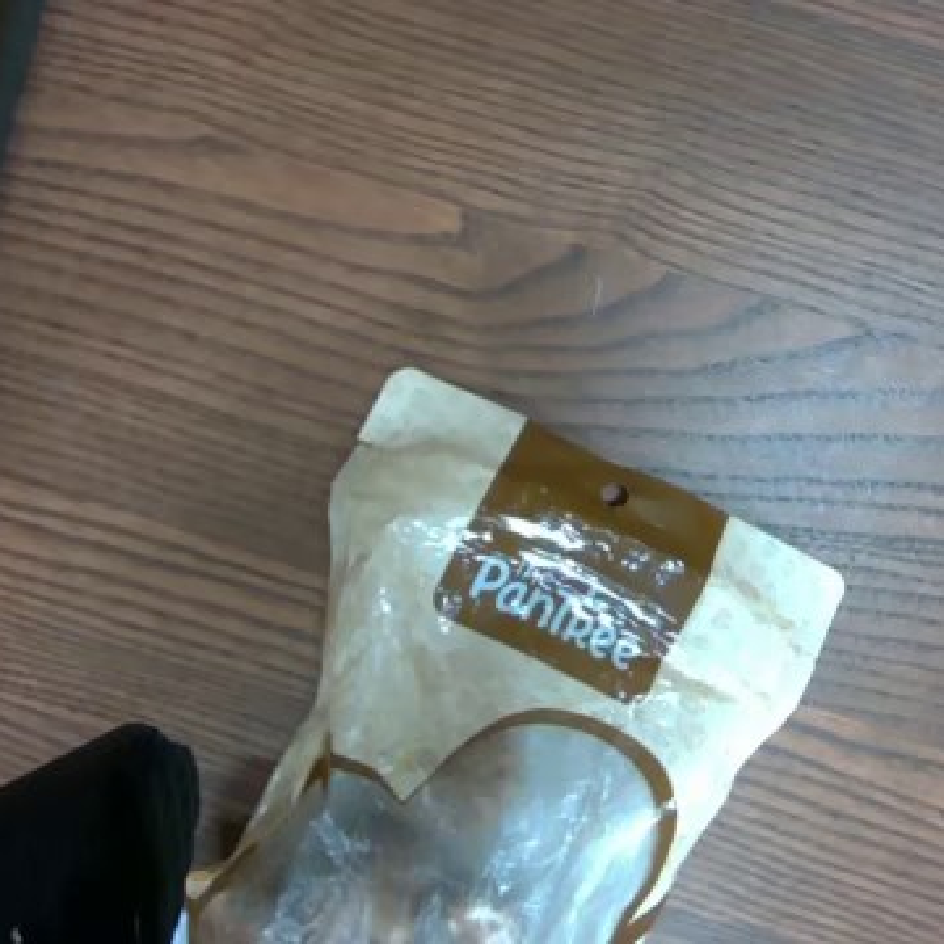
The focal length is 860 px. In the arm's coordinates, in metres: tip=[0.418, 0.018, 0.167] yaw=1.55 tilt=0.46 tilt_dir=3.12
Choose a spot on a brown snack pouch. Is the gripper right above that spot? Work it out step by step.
Brown snack pouch: at (578, 625)
Where the gripper would land: (579, 593)
Gap right in the image ≈ -0.001 m
Gap up in the image ≈ -0.010 m
Image right, in the arm's axes = (cos(yaw), sin(yaw)) = (cos(1.55), sin(1.55)) = (0.021, 1.000)
Image up, in the arm's axes = (-sin(yaw), cos(yaw)) = (-1.000, 0.021)
Move = gap right × image right + gap up × image up = -0.001 × (0.021, 1.000) + (-0.010) × (-1.000, 0.021) = (0.010, -0.001) m
New position = tip + move = (0.418, 0.018) + (0.010, -0.001) = (0.428, 0.017) m
Distance to move = √(0.010² + (-0.001)²) = 0.010 m
Lined up (within 0.02 m)? 0.010 < 0.02, so yes
